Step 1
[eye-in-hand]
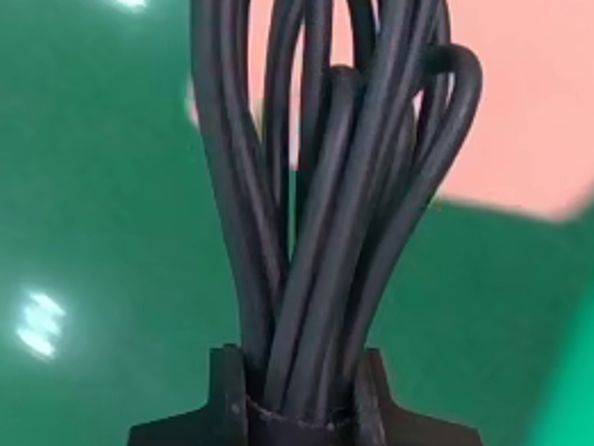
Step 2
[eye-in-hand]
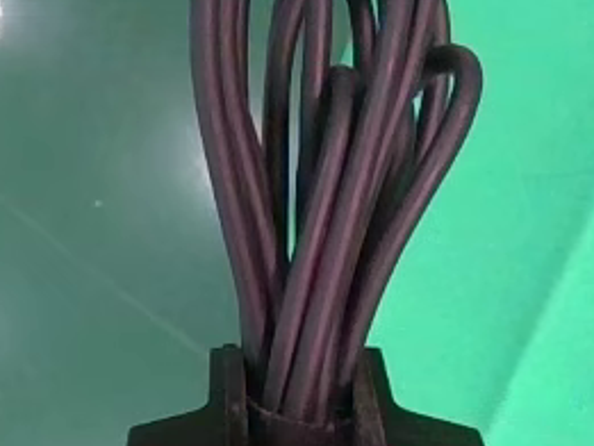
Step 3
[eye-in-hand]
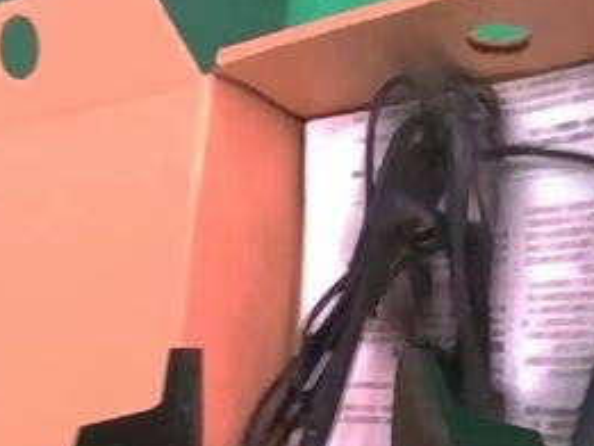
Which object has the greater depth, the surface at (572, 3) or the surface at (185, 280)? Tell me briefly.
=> The surface at (185, 280) is deeper.
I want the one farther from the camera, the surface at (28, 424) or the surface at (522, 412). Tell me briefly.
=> The surface at (28, 424) is more distant.
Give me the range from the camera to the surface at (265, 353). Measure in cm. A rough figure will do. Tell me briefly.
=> Somewhere near 32cm.
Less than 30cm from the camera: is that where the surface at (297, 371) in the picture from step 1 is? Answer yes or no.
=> Yes
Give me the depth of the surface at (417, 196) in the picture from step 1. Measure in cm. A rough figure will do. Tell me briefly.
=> It's 15cm away.
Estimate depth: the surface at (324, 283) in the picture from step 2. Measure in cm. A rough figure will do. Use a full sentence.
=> The surface at (324, 283) in the picture from step 2 sits about 15cm away.
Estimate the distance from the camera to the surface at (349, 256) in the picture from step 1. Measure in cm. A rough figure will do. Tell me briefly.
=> 15cm.
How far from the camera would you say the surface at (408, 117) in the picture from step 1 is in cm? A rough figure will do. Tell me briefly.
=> Close to 15cm.
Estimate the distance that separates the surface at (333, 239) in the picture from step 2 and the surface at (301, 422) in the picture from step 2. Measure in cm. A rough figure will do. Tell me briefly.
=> Roughly 3cm in a straight line.
